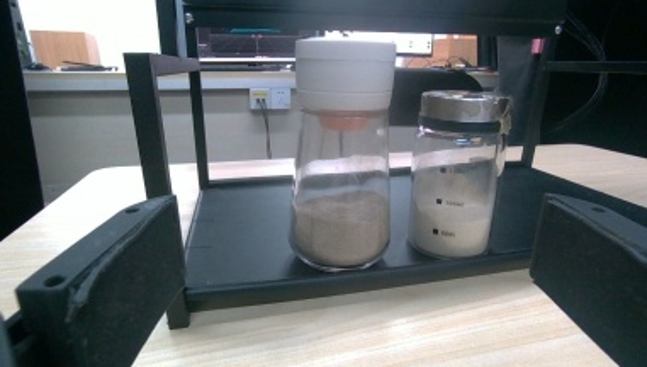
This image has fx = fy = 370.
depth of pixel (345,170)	23.2 centimetres
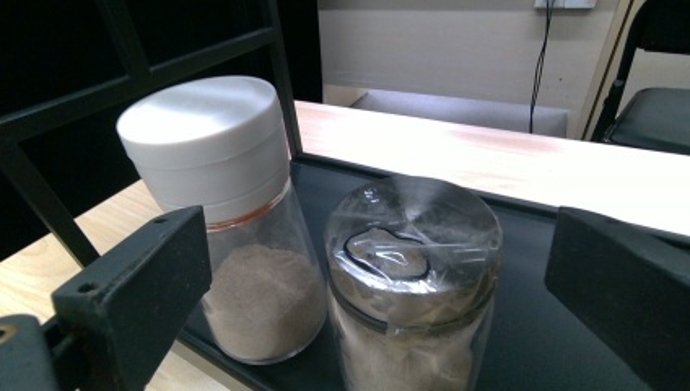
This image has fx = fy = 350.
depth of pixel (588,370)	20.0 centimetres
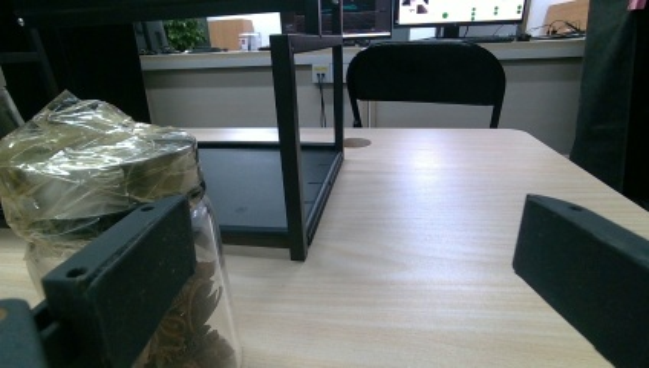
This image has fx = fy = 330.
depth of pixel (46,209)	9.4 centimetres
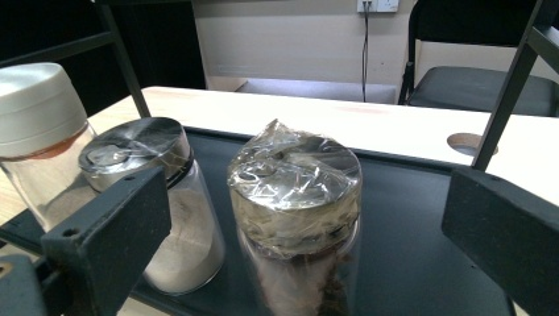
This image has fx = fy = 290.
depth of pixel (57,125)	19.4 centimetres
